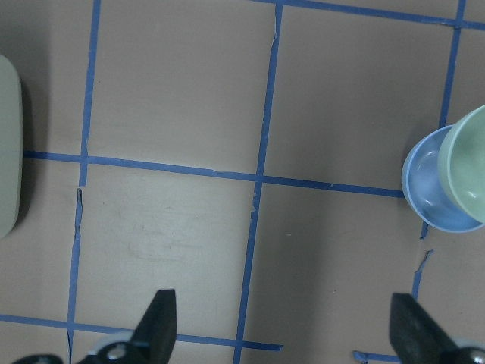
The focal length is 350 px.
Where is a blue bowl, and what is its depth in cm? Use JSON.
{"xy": [425, 195], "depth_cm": 48.0}
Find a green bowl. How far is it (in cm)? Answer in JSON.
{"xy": [462, 151], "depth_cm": 40.1}
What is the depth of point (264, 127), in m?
0.483
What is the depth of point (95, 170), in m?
0.488
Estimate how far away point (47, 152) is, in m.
0.486
